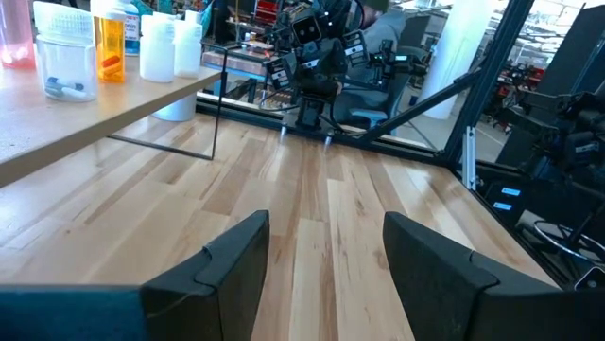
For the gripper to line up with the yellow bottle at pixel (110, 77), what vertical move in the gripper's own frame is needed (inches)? up: 1.7
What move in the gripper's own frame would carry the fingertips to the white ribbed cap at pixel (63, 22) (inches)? left: 6.8, up: 3.2, forward: 5.1
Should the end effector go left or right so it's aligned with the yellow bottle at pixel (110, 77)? left
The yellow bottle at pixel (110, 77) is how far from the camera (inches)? 11.3
